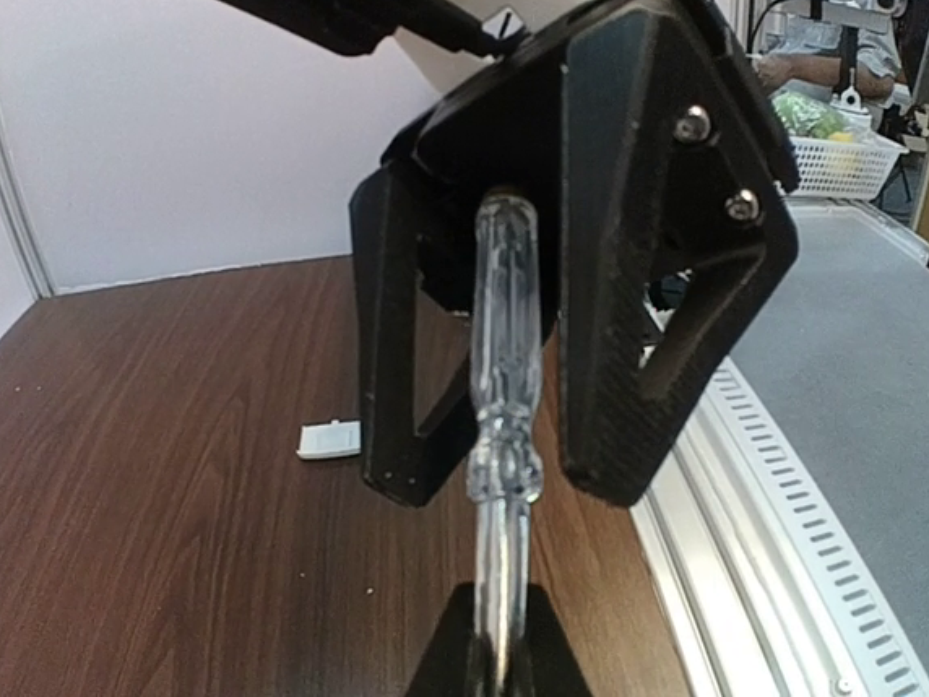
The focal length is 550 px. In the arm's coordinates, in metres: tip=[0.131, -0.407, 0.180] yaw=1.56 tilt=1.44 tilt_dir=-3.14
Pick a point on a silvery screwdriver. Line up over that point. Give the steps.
Silvery screwdriver: at (504, 356)
Where the gripper would land: (498, 607)
Error right in the picture ≈ 0.003 m
Error up in the picture ≈ 0.026 m
Picture right, in the arm's axes = (cos(yaw), sin(yaw)) = (cos(1.56), sin(1.56)) = (0.011, 1.000)
Picture up, in the arm's axes = (-sin(yaw), cos(yaw)) = (-1.000, 0.011)
Move = error right × picture right + error up × picture up = 0.003 × (0.011, 1.000) + 0.026 × (-1.000, 0.011) = (-0.026, 0.003) m
Goal = tip + move = (0.131, -0.407) + (-0.026, 0.003) = (0.105, -0.404) m
Distance to move = √((-0.026)² + 0.003²) = 0.026 m
Lined up already (within 0.02 m)? 0.026 ≥ 0.02, so no
